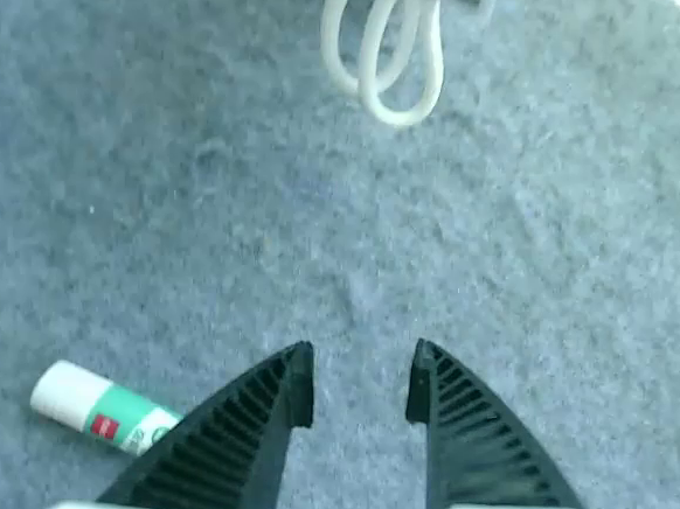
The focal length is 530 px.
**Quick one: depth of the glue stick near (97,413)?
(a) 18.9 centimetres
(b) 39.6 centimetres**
(a)

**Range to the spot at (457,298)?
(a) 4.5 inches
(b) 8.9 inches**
(b)

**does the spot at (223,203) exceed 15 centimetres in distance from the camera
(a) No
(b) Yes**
(b)

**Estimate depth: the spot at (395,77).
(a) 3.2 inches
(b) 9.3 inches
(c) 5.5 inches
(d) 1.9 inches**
(b)

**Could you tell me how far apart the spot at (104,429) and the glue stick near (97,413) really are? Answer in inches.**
0.2 inches.

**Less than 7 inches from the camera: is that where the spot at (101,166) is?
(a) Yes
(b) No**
(b)

